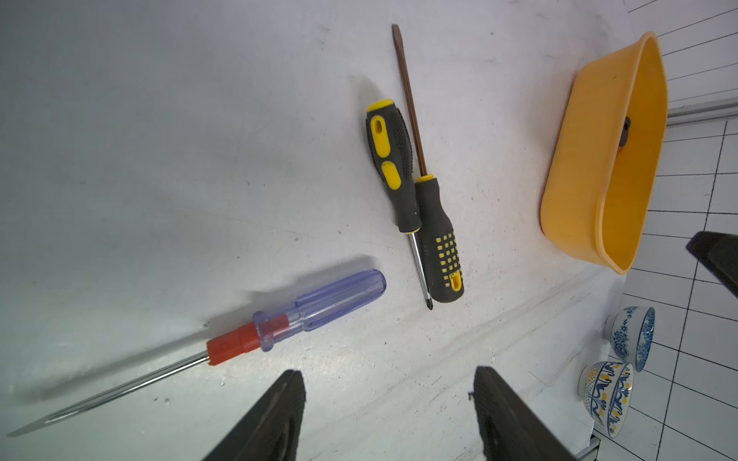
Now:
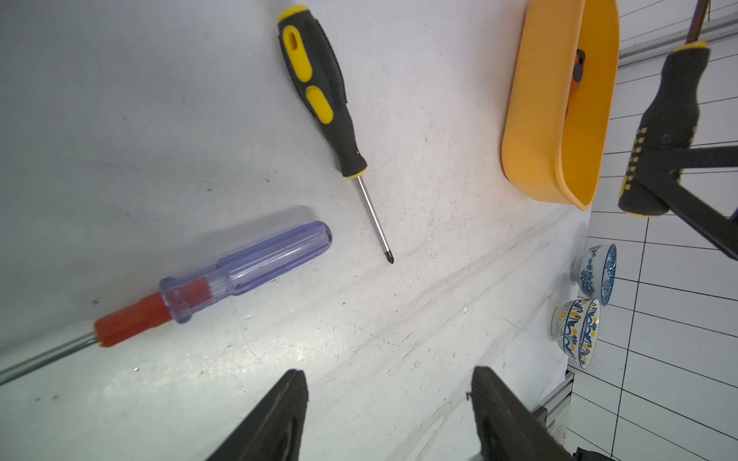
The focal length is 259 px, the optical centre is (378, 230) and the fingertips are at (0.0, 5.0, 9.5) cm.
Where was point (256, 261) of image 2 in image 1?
[326, 304]
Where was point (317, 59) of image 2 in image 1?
[396, 141]
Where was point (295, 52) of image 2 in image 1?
[378, 134]
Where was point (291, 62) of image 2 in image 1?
[373, 142]
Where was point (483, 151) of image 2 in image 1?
[523, 208]
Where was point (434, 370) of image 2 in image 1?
[458, 417]
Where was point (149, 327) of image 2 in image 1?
[243, 352]
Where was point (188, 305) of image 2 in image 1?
[272, 336]
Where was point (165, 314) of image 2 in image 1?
[256, 342]
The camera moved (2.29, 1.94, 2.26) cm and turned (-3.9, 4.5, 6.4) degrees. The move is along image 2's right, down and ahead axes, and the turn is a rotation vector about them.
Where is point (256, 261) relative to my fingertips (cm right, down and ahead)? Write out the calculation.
Match in image 1: (326, 304)
Lens distortion: small
Without the rotation = (326, 304) rotated by (3.9, -4.5, -6.4) degrees = (313, 293)
Parallax in x = 313 - 256 = 57 px
Pixels from centre = 313 - 378 = -65 px
Depth = (focal length * move right - pixels from centre * move ahead) / parallax = (259 * 2.29 - (-65) * 2.26) / 57 = (593.11 - (-146.9)) / 57 = 740.01 / 57 = 13.0 cm
Right of the camera = (x - centre x) * depth / focal length = (256 - 378) * 13.0 / 259 = -6.1 cm
Down from the camera = (y - centre y) * depth / focal length = (261 - 230) * 13.0 / 259 = 1.6 cm
From the fingertips = (right, down, depth) - fingertips = (-6.1, 1.6, 13.0) - (0.0, 5.0, 9.5) = (-6.1, -3.4, 3.5) cm
If I closed now, would that point be between the fingertips? no
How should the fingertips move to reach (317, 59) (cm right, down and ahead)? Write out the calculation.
Match in image 1: (396, 141)
Lens distortion: small
Without the rotation = (396, 141) rotated by (3.9, -4.5, -6.4) degrees = (365, 121)
Parallax in y = 121 - 59 = 62 px
Pixels from centre = 121 - 230 = -109 px
Depth = (focal length * move down - pixels from centre * move ahead) / parallax = (259 * 1.94 - (-109) * 2.26) / 62 = (502.46 - (-246.34)) / 62 = 748.8 / 62 = 12.1 cm
Right of the camera ~ -2.9 cm
Down from the camera ~ -7.5 cm
From the fingertips = (right, down, depth) - fingertips = (-2.9, -7.5, 12.1) - (0.0, 5.0, 9.5) = (-2.9, -12.5, 2.6) cm
If I closed now, would that point be between the fingertips? no
